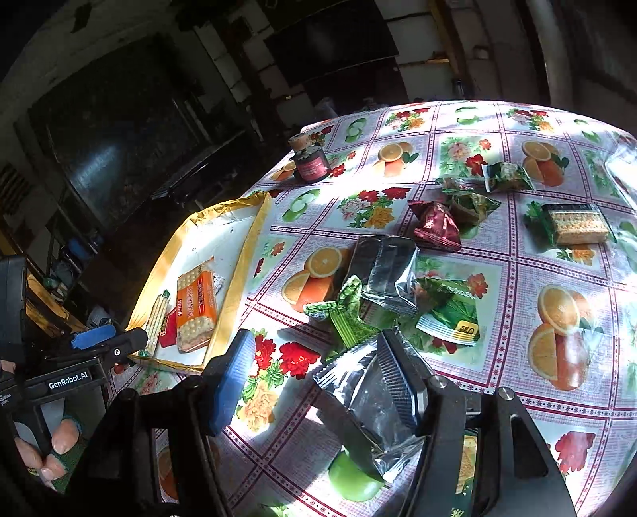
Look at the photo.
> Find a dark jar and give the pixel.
(311, 161)
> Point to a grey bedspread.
not visible
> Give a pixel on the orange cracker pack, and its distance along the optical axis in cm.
(196, 304), 26.3 cm
